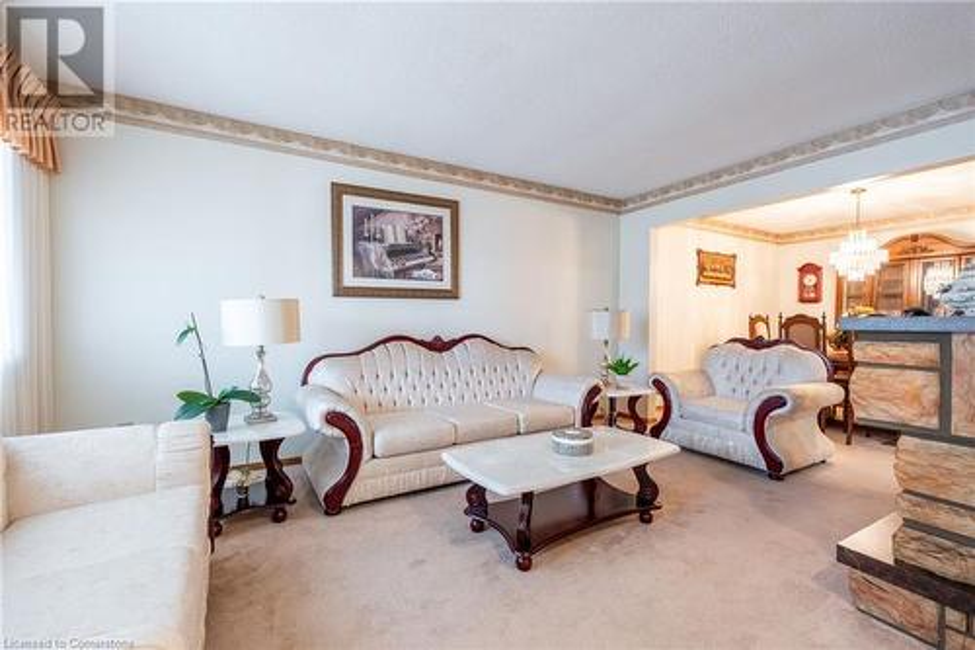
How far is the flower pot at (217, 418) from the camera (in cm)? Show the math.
Opposite edges: (217, 404), (217, 433)
Actual size ≈ 15.8 cm
Size in pixels = 433 − 404 = 29 px
Focal length ≈ 430 px
Depth = focal length × actual size ÷ size in pixels = 430 × 15.8 ÷ 29 = 234.3 cm
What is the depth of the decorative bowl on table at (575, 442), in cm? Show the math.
Opposite edges: (551, 442), (593, 442)
Actual size ≈ 22.6 cm
Size in pixels = 593 − 551 = 42 px
Depth = focal length × actual size ÷ size in pixels = 430 × 22.6 ÷ 42 = 231.4 cm
